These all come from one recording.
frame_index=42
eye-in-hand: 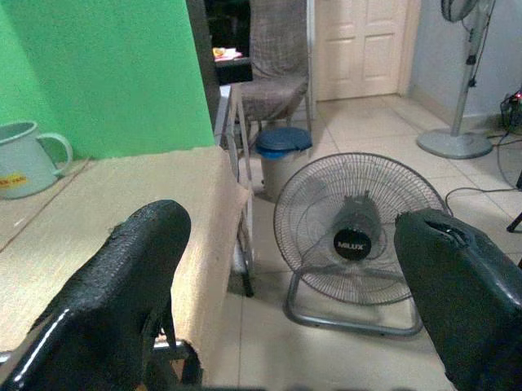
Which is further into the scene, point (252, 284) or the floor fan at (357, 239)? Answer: The farther one is point (252, 284).
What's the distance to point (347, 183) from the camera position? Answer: About 825 mm from the camera.
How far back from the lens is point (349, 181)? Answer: 820 mm from the camera.
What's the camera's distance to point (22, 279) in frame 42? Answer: The camera is 289 mm from point (22, 279) in frame 42.
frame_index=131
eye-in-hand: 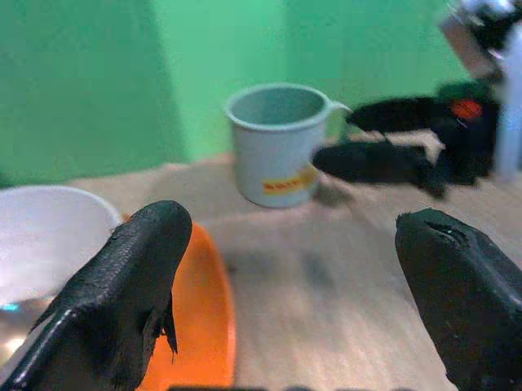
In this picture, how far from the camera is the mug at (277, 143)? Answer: Looks like 240 mm.
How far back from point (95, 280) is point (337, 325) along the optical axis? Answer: About 144 mm.
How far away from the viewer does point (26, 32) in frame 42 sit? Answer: Estimated at 393 mm.
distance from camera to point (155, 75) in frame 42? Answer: It's 416 mm away.
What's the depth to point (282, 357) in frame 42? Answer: Point (282, 357) in frame 42 sits about 884 mm away.
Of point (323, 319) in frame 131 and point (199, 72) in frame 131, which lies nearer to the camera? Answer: That's point (323, 319) in frame 131.
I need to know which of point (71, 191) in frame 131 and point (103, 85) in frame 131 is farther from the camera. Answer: I think point (103, 85) in frame 131.
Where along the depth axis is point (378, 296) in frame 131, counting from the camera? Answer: It's 219 mm away.
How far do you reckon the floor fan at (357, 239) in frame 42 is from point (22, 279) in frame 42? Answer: My estimate is 658 mm.
